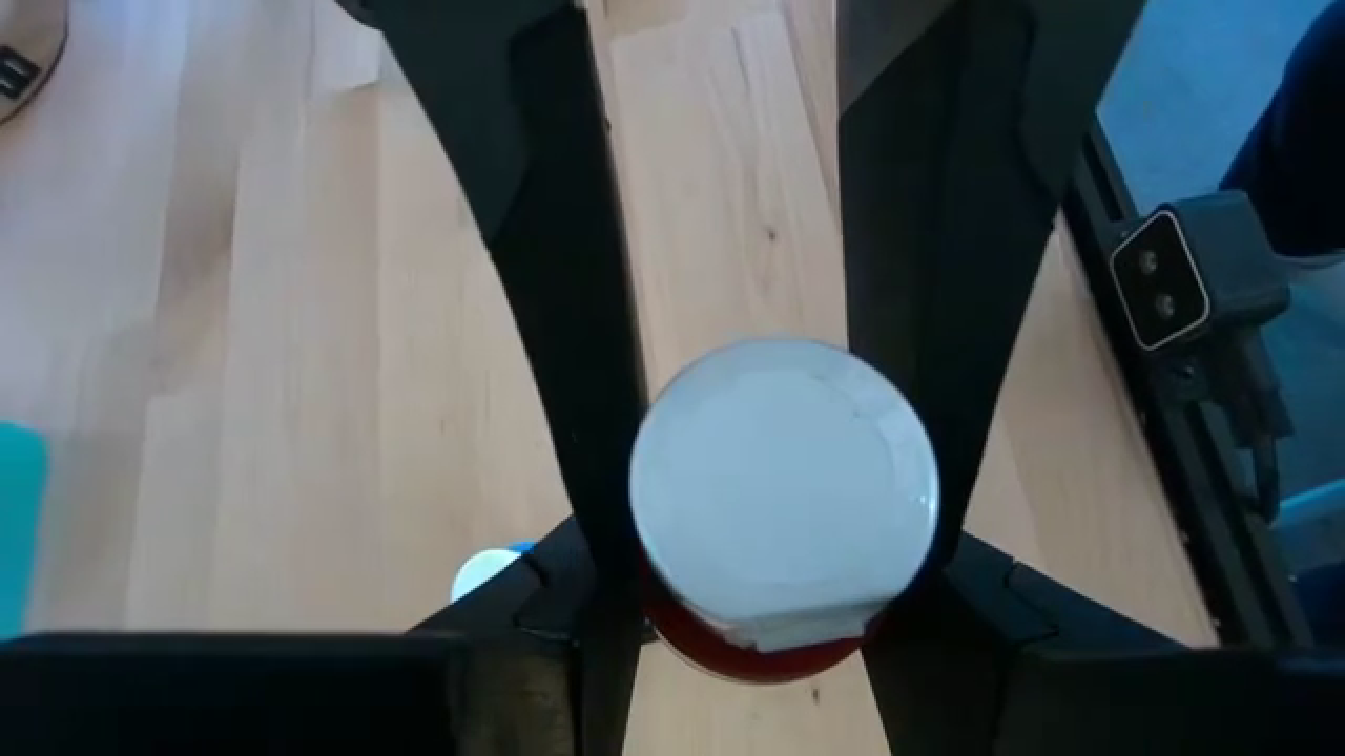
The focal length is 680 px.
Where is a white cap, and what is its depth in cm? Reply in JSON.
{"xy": [782, 460], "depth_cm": 5.8}
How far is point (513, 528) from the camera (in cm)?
31.4
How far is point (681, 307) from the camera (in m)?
0.33
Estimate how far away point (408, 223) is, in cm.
38.5
